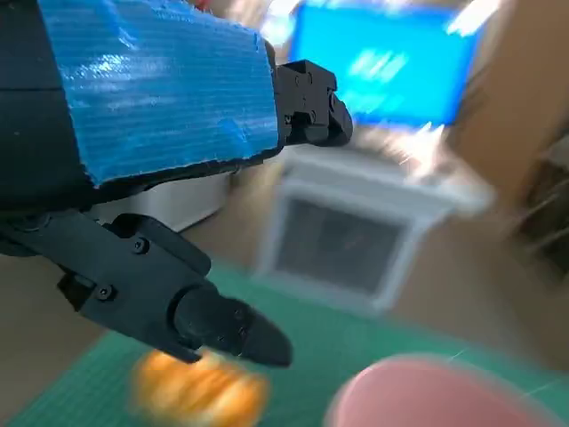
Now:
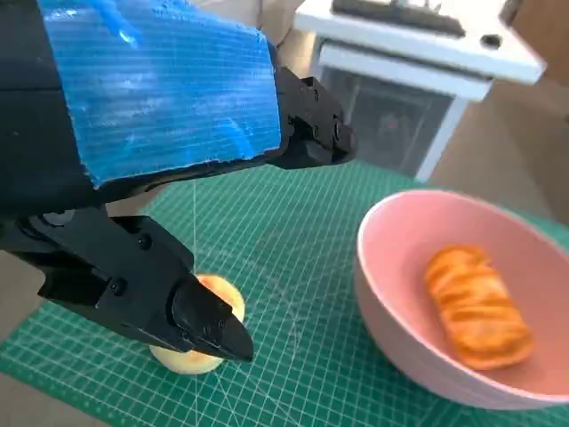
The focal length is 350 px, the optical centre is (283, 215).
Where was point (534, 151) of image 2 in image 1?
[493, 265]
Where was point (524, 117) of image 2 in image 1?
[478, 233]
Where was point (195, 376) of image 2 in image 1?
out of view
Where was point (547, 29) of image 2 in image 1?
[483, 159]
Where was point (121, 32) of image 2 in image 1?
on the gripper
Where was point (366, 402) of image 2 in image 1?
out of view
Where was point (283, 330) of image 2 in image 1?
out of view
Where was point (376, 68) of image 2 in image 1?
[341, 192]
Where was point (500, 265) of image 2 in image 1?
out of view
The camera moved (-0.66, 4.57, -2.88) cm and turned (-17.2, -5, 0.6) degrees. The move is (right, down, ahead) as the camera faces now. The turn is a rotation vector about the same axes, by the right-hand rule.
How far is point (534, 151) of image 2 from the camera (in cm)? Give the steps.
In image 1: (493, 265)
Lens distortion: small
With the camera's turn undone = (493, 265) rotated by (17.2, 5, -0.6) degrees = (538, 156)
Parallax in y = 156 - 151 = 5 px, too small to triangulate
Depth by eye ≈ 212.6 cm
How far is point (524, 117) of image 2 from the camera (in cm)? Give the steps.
In image 1: (478, 233)
Lens distortion: small
With the camera's turn undone = (478, 233) rotated by (17.2, 5, -0.6) degrees = (527, 122)
Parallax in y = 122 - 117 = 5 px, too small to triangulate
Depth by eye ≈ 251.1 cm
